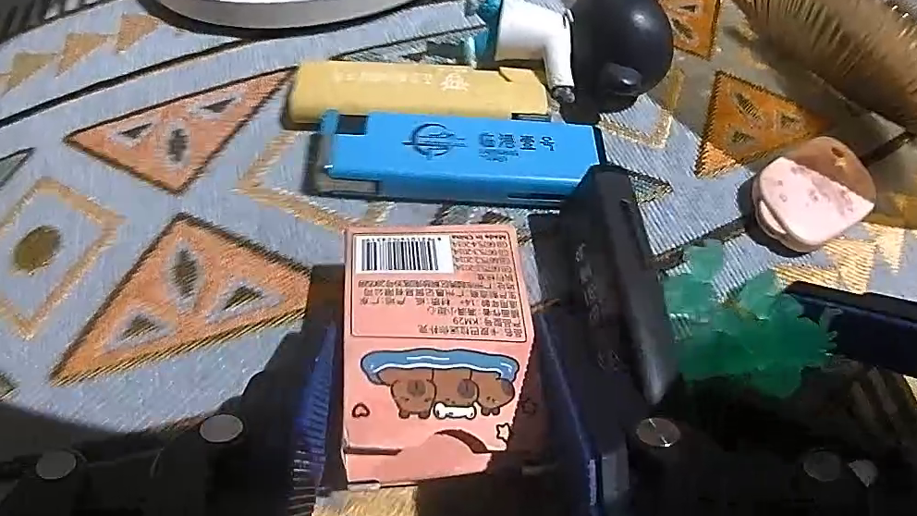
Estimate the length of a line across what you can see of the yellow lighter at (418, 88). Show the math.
Actual size ≈ 7.8 cm
Edge pixels: (286, 96), (542, 82)
Size in pixels = sqrt((542 - 286)^2 + (96 - 82)^2) = 256 px
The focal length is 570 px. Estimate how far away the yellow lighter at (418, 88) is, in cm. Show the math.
Depth = focal length * actual size / size in pixels = 570 * 7.8 / 256 = 17.4 cm
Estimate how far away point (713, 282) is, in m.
0.143
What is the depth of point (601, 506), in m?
0.068
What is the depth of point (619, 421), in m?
0.081
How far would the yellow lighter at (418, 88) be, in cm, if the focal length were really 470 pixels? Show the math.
Depth = focal length * actual size / size in pixels = 470 * 7.8 / 256 = 14.3 cm
